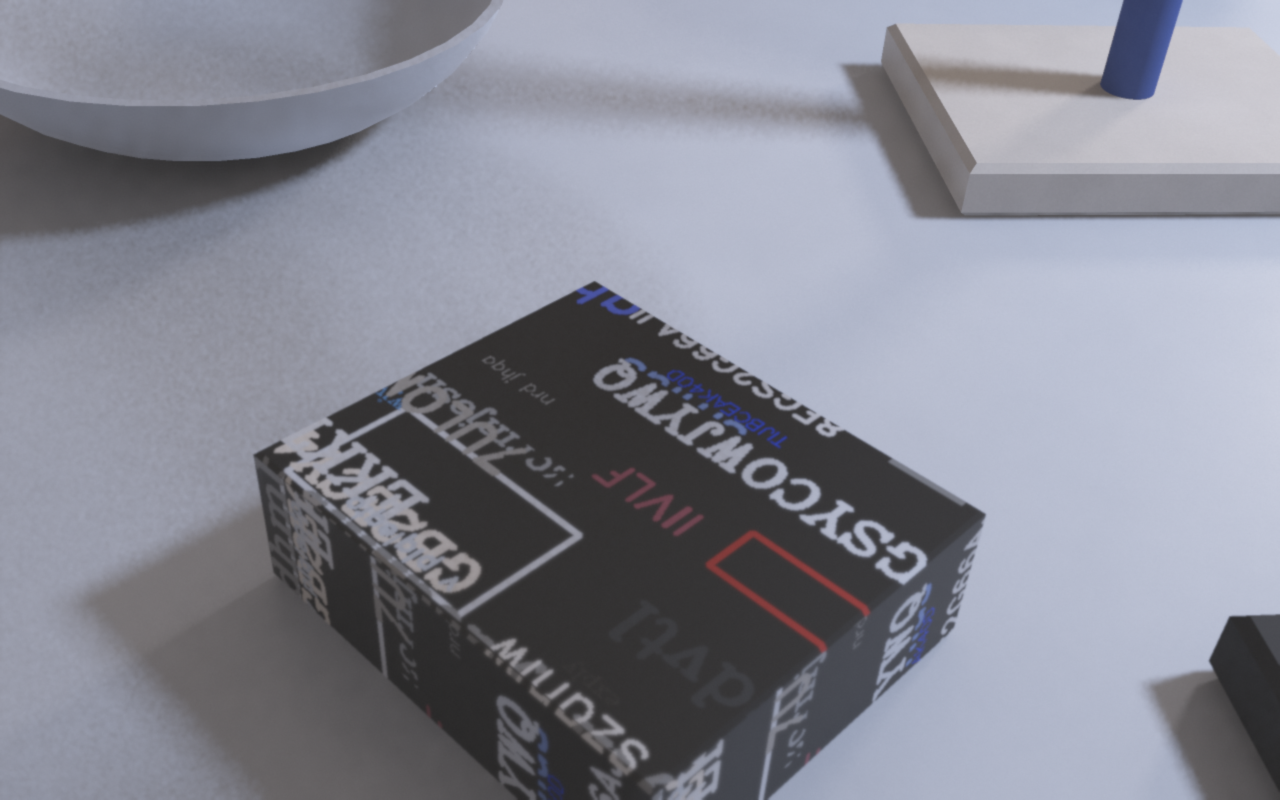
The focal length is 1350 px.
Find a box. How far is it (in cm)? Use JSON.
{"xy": [616, 557], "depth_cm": 20.0}
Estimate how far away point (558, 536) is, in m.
0.203
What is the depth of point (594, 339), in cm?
24.4
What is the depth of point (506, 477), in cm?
21.3
